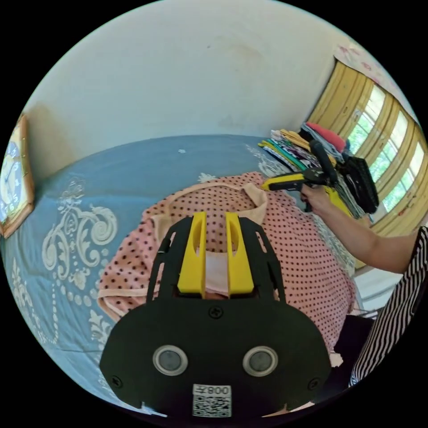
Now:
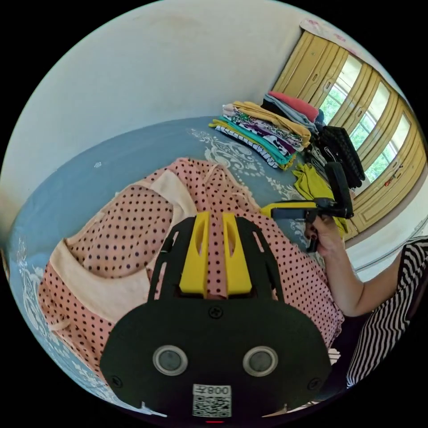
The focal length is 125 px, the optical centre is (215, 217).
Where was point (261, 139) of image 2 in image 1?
[299, 162]
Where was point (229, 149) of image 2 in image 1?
[274, 165]
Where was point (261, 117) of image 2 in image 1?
[301, 144]
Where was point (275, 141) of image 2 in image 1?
[309, 165]
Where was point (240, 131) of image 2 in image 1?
[283, 153]
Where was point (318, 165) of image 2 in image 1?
[340, 190]
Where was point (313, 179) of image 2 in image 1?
[334, 200]
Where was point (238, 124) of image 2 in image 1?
[282, 147]
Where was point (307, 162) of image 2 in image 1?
[331, 186]
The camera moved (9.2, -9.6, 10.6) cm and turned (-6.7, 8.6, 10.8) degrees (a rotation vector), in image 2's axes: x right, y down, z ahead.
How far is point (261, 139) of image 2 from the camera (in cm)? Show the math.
Match in image 1: (299, 162)
Lens distortion: too large to triangulate
Depth ≈ 40.3 cm
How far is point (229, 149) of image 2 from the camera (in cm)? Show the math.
Match in image 1: (274, 165)
Lens distortion: too large to triangulate
Depth ≈ 41.9 cm
